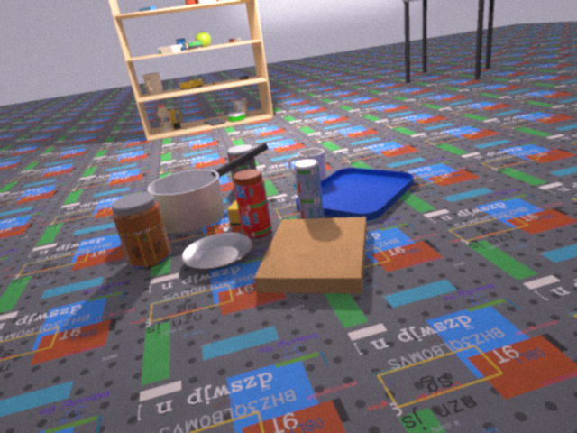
What's the camera depth reading for the pot seen at 197,201?
a) 30.4 centimeters
b) 96.1 centimeters
c) 54.1 centimeters
b)
Where along the depth axis is the jar seen at 251,203, counting from the camera?
a) 284.1 centimeters
b) 190.9 centimeters
c) 86.1 centimeters
d) 128.2 centimeters
c)
Farther one, the plate seen at 216,251 or the box seen at 315,257?
a) the box
b) the plate
b)
Report the depth value at pixel 403,262.
a) 40.6 centimeters
b) 12.1 centimeters
c) 22.2 centimeters
d) 74.4 centimeters
d)
How much is the distance from the plate seen at 216,251 to the jar seen at 251,203?
a) 24.6 centimeters
b) 12.1 centimeters
b)
I'm trying to figure out how much farther back pixel 321,168 is than pixel 377,214. Any idea?
a) 4.5 centimeters
b) 21.9 centimeters
c) 12.9 centimeters
d) 7.6 centimeters
b)
